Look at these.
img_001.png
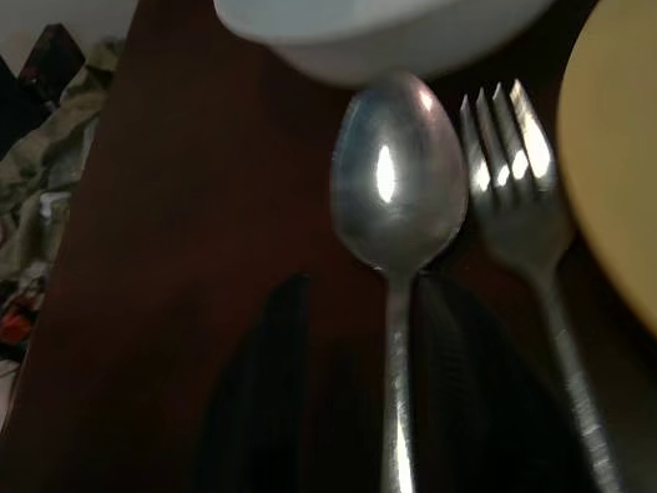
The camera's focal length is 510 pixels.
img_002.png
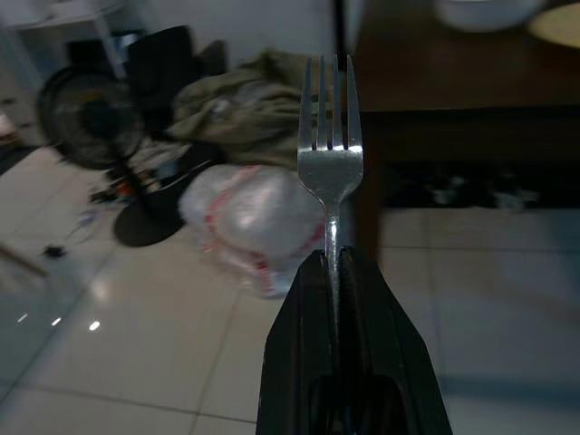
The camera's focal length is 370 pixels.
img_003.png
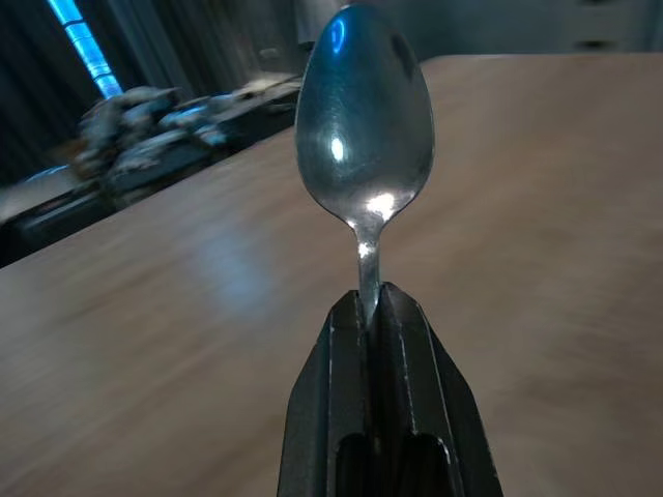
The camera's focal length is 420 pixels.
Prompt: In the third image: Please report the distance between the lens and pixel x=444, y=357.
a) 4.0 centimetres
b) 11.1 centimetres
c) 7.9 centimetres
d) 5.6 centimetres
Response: c

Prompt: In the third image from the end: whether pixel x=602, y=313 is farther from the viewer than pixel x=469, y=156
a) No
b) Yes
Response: a

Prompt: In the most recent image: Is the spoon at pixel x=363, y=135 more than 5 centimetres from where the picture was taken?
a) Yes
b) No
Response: a

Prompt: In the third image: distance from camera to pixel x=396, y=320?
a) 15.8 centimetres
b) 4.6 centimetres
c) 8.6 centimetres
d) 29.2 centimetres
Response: c

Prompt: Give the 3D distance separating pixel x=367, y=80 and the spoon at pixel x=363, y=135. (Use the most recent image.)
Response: 1.5 centimetres

